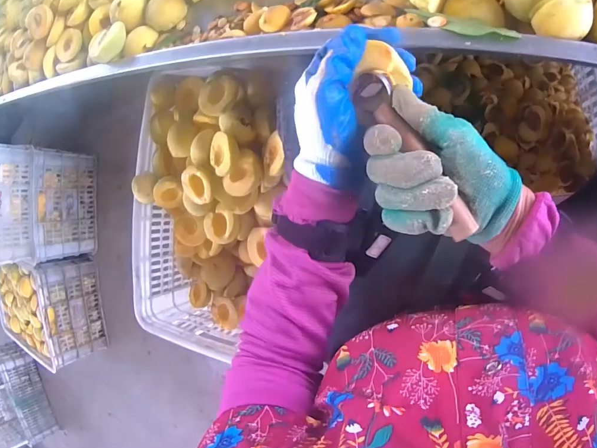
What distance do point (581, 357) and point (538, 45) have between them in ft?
0.91

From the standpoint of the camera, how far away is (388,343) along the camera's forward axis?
0.884 feet

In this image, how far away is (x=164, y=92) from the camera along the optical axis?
0.67m

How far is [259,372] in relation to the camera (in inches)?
11.74

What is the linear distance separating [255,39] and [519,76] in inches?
17.41

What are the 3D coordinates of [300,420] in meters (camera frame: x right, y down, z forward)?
(-0.005, 0.152, 0.254)

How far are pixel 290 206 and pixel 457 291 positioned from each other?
0.625 feet

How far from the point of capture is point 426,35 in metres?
0.29

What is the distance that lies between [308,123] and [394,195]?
0.08 metres

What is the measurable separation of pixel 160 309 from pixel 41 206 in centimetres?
54.7

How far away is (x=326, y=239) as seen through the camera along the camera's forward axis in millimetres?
294

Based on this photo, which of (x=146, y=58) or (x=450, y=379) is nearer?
(x=450, y=379)

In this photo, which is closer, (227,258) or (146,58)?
(146,58)

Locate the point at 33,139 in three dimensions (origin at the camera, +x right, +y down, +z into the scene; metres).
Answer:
(-1.174, -0.308, 1.243)

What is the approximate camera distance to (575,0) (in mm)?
214

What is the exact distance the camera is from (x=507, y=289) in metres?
0.30

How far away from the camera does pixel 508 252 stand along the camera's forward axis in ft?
0.81

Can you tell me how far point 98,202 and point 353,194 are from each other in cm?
113.0

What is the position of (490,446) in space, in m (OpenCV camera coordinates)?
(0.102, 0.134, 0.161)

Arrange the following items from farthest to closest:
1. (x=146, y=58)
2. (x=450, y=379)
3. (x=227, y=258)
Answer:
(x=227, y=258), (x=146, y=58), (x=450, y=379)

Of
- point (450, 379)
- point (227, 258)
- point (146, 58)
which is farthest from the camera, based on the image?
point (227, 258)

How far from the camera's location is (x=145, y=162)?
2.228ft
